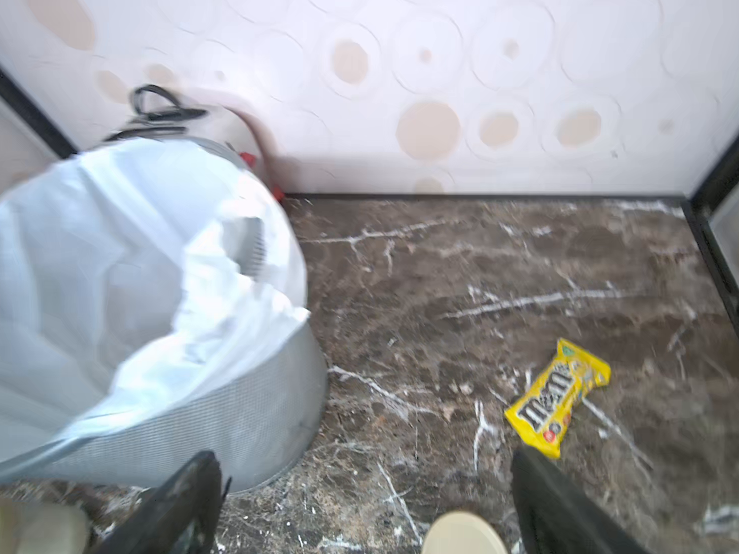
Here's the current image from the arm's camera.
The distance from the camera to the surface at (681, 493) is 13.0in.
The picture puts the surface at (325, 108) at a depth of 22.3in.
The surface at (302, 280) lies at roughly 9.0in from the camera.
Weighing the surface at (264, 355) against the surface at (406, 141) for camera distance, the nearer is the surface at (264, 355).
